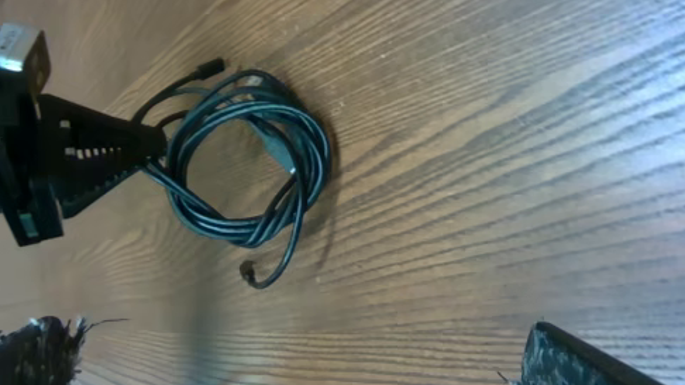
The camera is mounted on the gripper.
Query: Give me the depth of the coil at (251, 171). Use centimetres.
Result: About 37.0cm
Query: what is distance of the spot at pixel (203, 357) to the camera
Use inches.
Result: About 17.8in
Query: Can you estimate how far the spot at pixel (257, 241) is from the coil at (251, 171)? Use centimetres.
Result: About 7.9cm
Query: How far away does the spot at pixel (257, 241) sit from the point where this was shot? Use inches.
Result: About 12.3in
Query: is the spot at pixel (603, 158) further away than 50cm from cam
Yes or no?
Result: No
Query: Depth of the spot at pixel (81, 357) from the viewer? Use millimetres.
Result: About 709mm
